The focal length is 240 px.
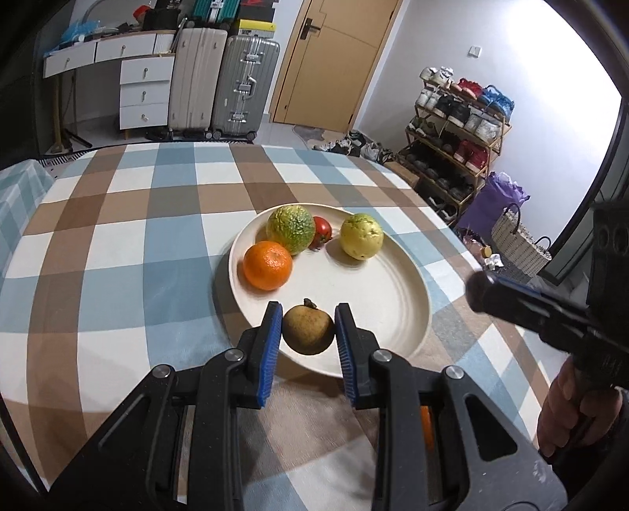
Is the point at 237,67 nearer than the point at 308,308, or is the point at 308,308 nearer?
the point at 308,308

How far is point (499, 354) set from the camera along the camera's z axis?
0.738ft

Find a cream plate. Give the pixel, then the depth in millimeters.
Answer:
[377,314], 223 millimeters

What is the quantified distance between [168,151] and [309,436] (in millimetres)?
429

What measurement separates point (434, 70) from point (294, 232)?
6.086 feet

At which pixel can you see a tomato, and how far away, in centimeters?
[321,232], 25.4 centimeters

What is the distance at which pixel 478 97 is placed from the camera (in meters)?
1.001

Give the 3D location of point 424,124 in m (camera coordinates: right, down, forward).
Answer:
(0.856, -0.891, 1.463)

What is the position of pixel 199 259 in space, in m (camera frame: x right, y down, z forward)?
(-0.102, 0.012, 0.212)

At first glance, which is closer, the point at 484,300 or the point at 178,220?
the point at 484,300

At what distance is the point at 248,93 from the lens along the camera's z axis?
131.5cm

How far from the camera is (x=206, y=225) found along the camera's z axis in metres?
0.246

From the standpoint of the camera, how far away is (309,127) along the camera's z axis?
7.445 feet

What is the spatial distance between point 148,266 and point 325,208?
0.204m

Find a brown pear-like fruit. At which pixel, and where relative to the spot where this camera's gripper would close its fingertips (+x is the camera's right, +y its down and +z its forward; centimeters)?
(309, 330), offset (0.1, 0.4, -2.2)

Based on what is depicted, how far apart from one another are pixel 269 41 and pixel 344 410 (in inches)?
68.04

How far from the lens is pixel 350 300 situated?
226 millimetres

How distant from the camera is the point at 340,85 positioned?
2.007 meters

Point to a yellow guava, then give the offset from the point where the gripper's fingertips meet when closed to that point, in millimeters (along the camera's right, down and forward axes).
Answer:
(362, 236), offset (55, -45, 110)

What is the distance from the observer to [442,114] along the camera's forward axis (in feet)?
4.067

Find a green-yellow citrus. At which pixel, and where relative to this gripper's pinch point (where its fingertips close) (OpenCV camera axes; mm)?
(291,228), offset (-15, -51, 87)

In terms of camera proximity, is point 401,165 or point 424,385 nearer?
point 424,385
